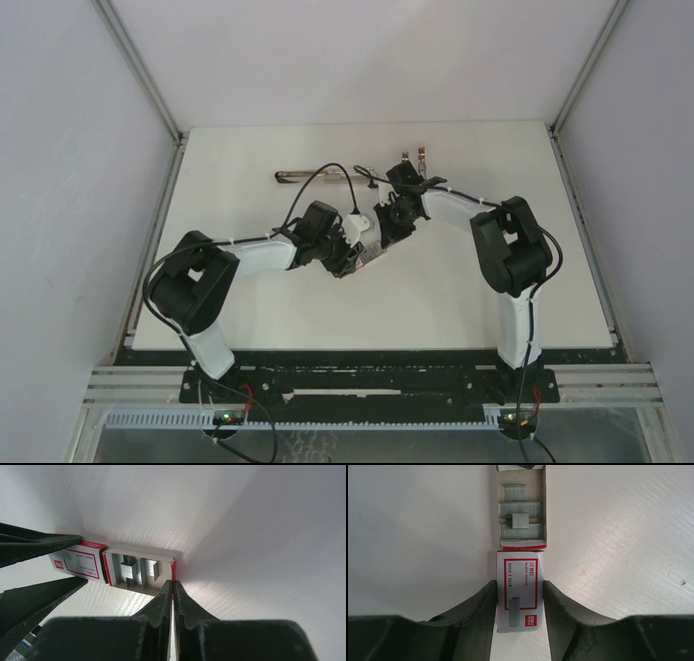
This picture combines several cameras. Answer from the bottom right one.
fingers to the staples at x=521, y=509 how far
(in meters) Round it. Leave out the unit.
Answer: 0.06
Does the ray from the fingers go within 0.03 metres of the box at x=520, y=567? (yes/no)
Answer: Yes
